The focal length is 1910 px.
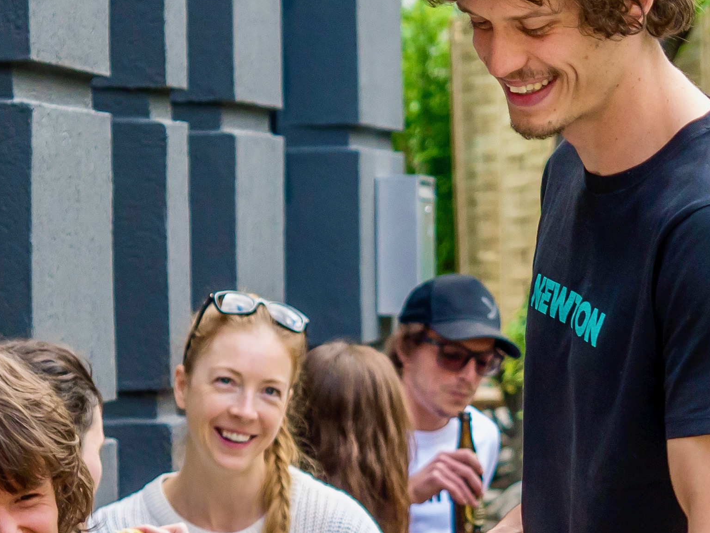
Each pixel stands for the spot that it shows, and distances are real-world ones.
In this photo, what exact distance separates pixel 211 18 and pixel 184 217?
0.78m

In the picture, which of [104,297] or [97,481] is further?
[104,297]

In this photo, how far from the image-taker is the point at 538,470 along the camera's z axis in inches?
105

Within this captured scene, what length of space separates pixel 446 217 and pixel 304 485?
28.6 ft

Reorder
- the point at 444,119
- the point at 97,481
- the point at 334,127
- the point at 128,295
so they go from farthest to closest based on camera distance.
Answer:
the point at 444,119
the point at 334,127
the point at 128,295
the point at 97,481

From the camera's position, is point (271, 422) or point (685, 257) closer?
point (685, 257)

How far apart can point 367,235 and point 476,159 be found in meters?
4.93

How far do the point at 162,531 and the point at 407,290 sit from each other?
383 centimetres

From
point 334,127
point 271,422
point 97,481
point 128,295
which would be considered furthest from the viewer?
point 334,127

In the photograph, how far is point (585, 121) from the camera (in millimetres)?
2538

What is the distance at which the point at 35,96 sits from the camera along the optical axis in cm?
437

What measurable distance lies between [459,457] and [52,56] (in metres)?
1.98

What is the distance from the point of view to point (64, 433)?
2.86 meters

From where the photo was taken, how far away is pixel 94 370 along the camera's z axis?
455cm

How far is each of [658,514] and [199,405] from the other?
1.85 m

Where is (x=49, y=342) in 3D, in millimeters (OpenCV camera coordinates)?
(-600, 149, 3724)

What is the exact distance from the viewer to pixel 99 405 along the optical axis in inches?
143

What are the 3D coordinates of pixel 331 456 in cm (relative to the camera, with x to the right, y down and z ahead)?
(-6, 52, 518)

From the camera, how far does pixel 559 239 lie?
2.66 meters

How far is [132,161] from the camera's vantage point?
17.0ft

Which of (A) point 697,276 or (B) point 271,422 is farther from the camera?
(B) point 271,422

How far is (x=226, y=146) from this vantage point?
5884 millimetres

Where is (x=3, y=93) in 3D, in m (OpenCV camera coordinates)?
(-0.78, -0.38, 4.25)
